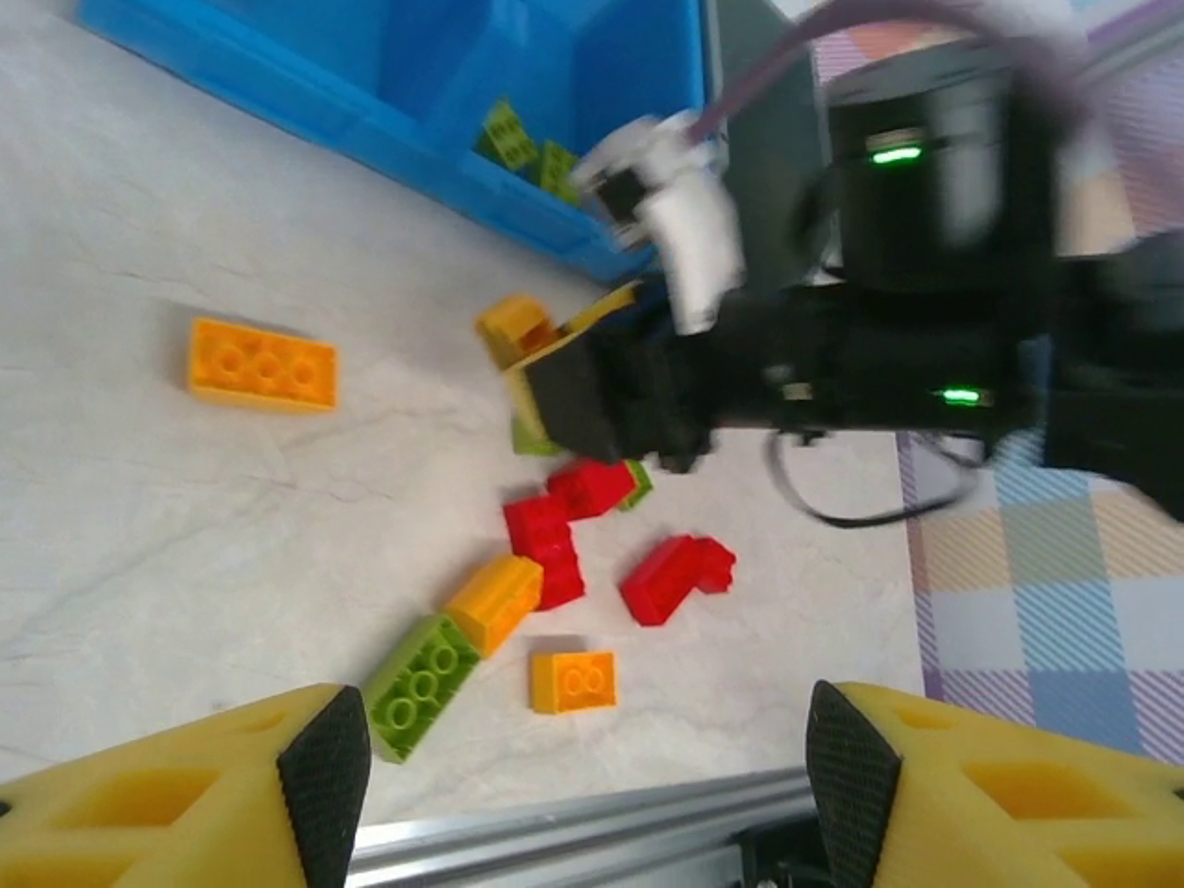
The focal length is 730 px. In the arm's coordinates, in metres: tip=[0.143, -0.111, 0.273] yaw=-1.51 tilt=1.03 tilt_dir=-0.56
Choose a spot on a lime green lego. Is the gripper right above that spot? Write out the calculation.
Lime green lego: at (426, 670)
Going straight down, the gripper lands at: (96, 697)
Error right in the picture ~ 0.130 m
Error up in the picture ~ 0.011 m
Picture right, in the arm's axes = (cos(yaw), sin(yaw)) = (cos(-1.51), sin(-1.51)) = (0.061, -0.998)
Picture up, in the arm's axes = (-sin(yaw), cos(yaw)) = (0.998, 0.061)
Move = error right * picture right + error up * picture up = 0.130 * (0.061, -0.998) + 0.011 * (0.998, 0.061) = (0.019, -0.129) m
Goal = tip + move = (0.143, -0.111) + (0.019, -0.129) = (0.162, -0.240) m
Distance to move = sqrt(0.019**2 + (-0.129)**2) = 0.130 m
Lined up (within 0.02 m)? 0.130 >= 0.02, so no
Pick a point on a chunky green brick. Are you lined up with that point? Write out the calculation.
Chunky green brick: at (626, 504)
Going straight down, the gripper lands at: (96, 697)
Error right in the picture ~ 0.274 m
Error up in the picture ~ 0.117 m
Picture right, in the arm's axes = (cos(yaw), sin(yaw)) = (cos(-1.51), sin(-1.51)) = (0.061, -0.998)
Picture up, in the arm's axes = (-sin(yaw), cos(yaw)) = (0.998, 0.061)
Move = error right * picture right + error up * picture up = 0.274 * (0.061, -0.998) + 0.117 * (0.998, 0.061) = (0.133, -0.266) m
Goal = tip + move = (0.143, -0.111) + (0.133, -0.266) = (0.276, -0.377) m
Distance to move = sqrt(0.133**2 + (-0.266)**2) = 0.297 m
Lined up (within 0.02 m)? 0.297 >= 0.02, so no
